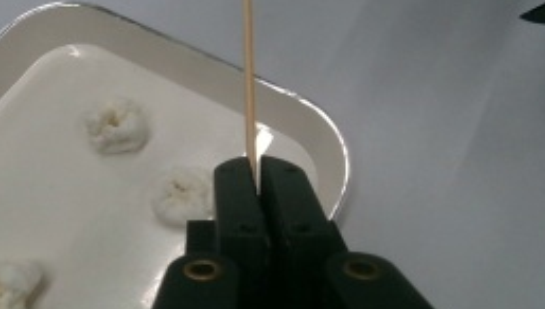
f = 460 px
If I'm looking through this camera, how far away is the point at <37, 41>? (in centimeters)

Somewhere near 18.7 cm.

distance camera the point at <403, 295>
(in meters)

Depth: 0.066 m.

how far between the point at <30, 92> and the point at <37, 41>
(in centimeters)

2.3 cm or so.

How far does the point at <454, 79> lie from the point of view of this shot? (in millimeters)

Depth: 205 mm.

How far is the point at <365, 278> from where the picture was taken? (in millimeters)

70 mm.

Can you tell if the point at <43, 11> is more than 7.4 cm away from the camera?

yes

